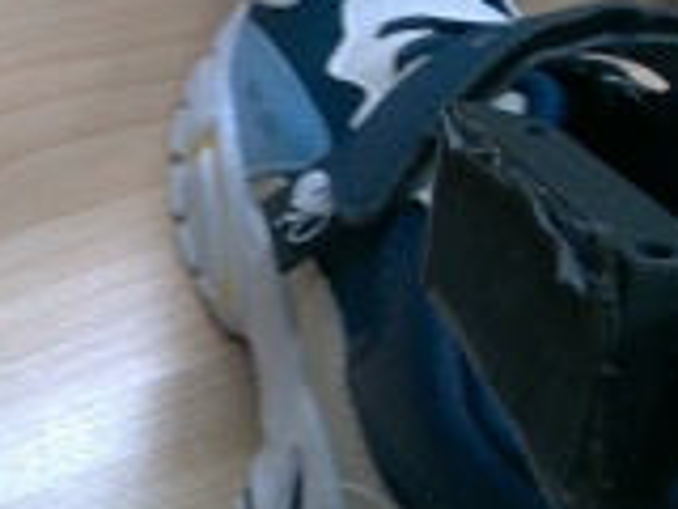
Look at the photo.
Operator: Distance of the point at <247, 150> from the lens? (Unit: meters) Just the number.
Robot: 0.193
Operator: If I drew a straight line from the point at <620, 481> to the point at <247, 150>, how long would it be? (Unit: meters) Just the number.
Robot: 0.122
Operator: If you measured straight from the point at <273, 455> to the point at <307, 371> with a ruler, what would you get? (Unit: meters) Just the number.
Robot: 0.021
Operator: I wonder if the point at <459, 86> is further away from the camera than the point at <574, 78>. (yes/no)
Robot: no
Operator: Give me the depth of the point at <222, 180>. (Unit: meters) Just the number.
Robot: 0.198
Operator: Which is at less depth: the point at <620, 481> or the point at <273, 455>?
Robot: point at <620, 481>
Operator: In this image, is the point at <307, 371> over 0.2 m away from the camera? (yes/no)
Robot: no
